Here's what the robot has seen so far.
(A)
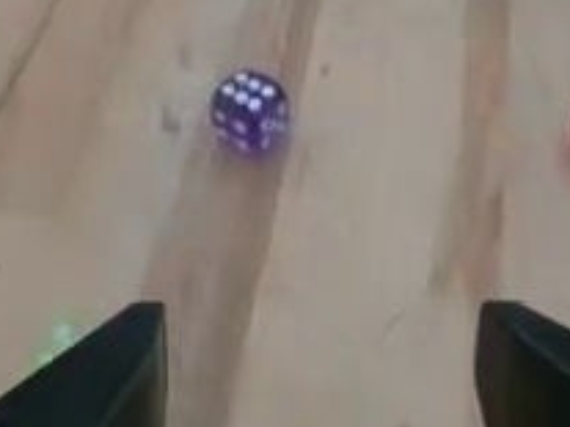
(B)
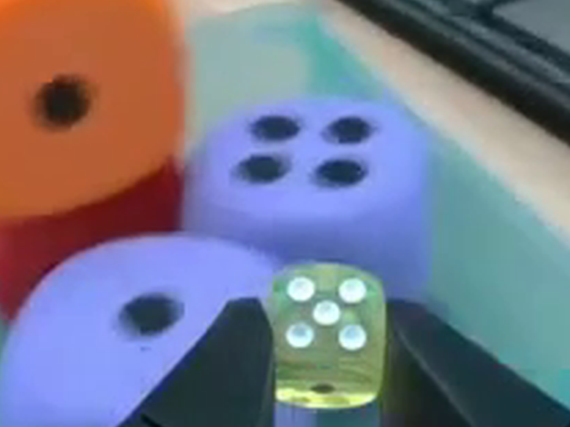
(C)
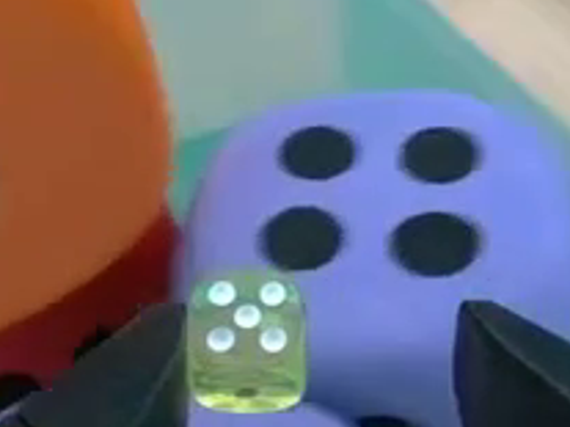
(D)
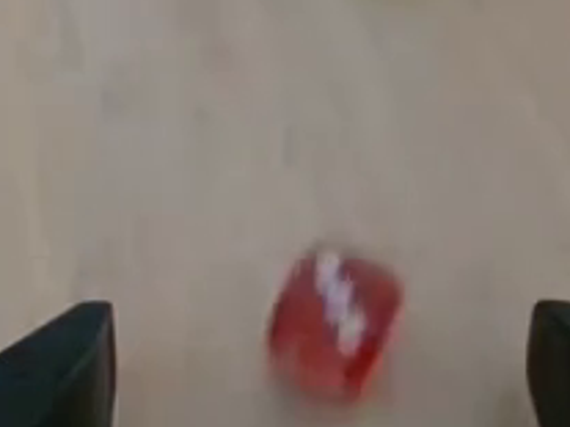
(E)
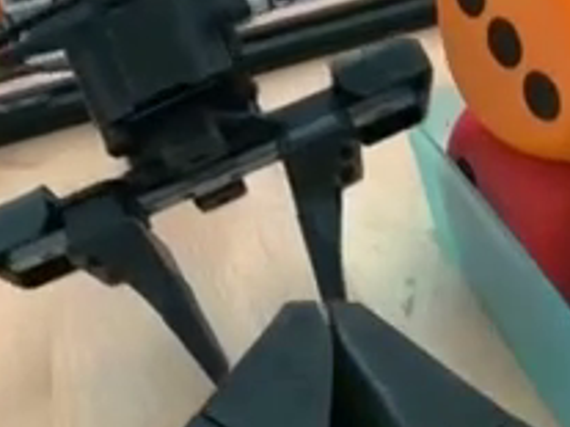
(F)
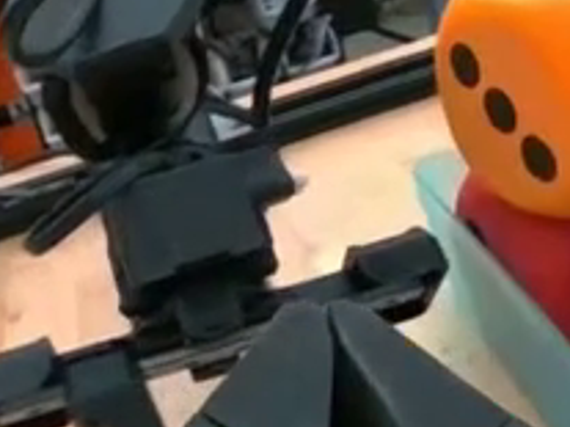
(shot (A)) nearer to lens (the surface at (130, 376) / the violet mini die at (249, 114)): surface at (130, 376)
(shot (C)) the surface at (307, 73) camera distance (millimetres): 358
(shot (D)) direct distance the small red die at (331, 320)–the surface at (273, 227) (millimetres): 24
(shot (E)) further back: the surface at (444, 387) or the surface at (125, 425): surface at (125, 425)
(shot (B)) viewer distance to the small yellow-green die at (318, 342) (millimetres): 108
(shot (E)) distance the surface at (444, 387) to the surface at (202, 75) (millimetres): 215
